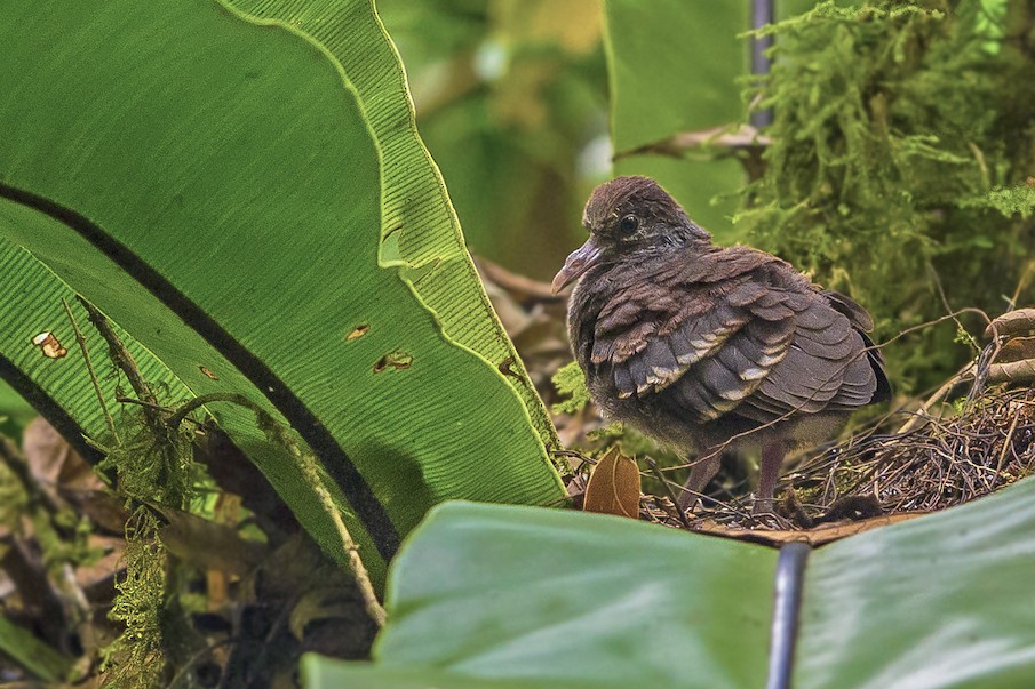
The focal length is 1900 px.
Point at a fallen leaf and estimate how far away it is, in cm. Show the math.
Location: (801, 534)
Endpoints: (691, 529), (924, 515)
Apparent size = √((924 - 691)² + (529 - 515)²) = 233 px
Actual size ≈ 8.6 cm
Distance from the camera = focal length · actual size / apparent size = 1900 · 8.6 / 233 = 70.1 cm
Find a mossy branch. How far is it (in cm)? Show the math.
Location: (310, 481)
Endpoints: (222, 393), (384, 623)
Apparent size = √((384 - 222)² + (623 - 393)²) = 281 px
Actual size ≈ 10.6 cm
Distance from the camera = focal length · actual size / apparent size = 1900 · 10.6 / 281 = 71.7 cm
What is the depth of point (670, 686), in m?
0.571
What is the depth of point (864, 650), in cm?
58.1
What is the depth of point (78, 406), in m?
0.781
